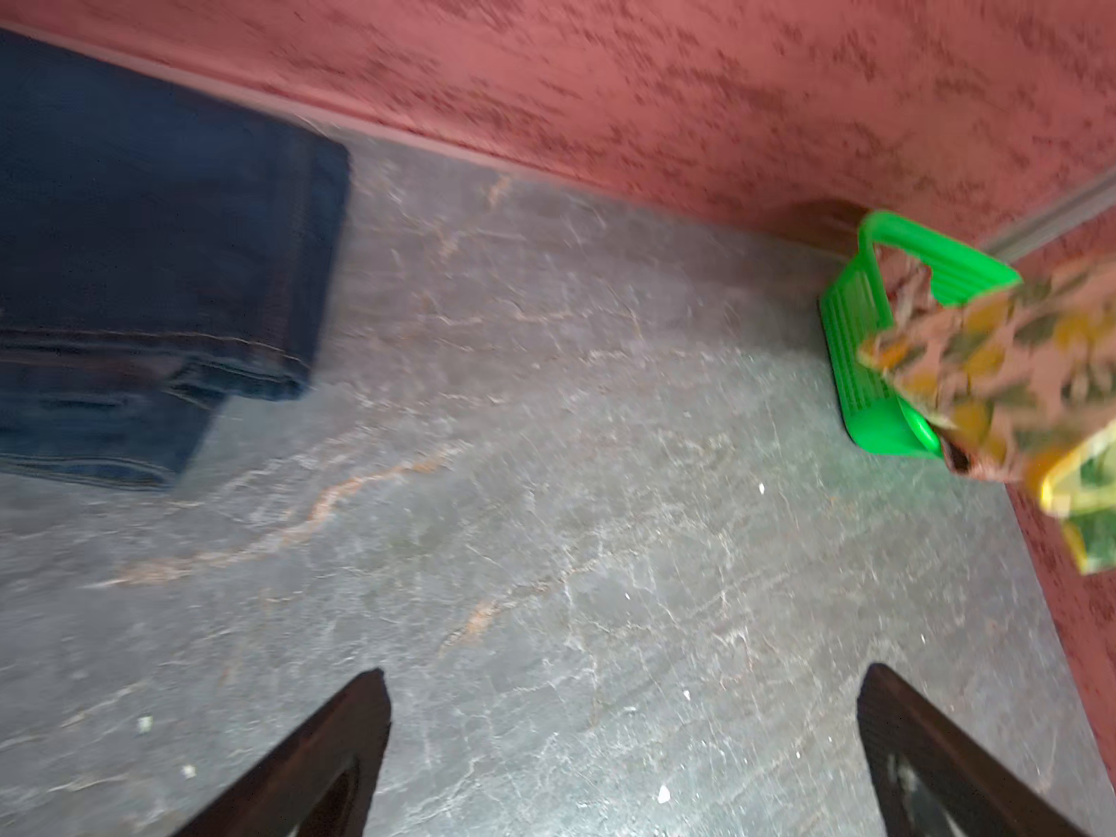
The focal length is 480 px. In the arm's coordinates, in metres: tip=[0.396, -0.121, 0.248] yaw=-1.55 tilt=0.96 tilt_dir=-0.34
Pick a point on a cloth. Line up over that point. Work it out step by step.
Cloth: pixel (149, 210)
Where the gripper would land: (441, 662)
Offset right in the image: about -0.186 m
Offset up in the image: about 0.210 m
Image right, in the arm's axes = (cos(yaw), sin(yaw)) = (cos(-1.55), sin(-1.55)) = (0.021, -1.000)
Image up, in the arm's axes = (-sin(yaw), cos(yaw)) = (1.000, 0.021)
Move = offset right * image right + offset up * image up = -0.186 * (0.021, -1.000) + 0.210 * (1.000, 0.021) = (0.206, 0.190) m
Goal = tip + move = (0.396, -0.121) + (0.206, 0.190) = (0.602, 0.069) m
Length of the move = sqrt(0.206^2 + 0.190^2) = 0.280 m
Already lined up (within 0.02 m)? 0.280 >= 0.02, so no
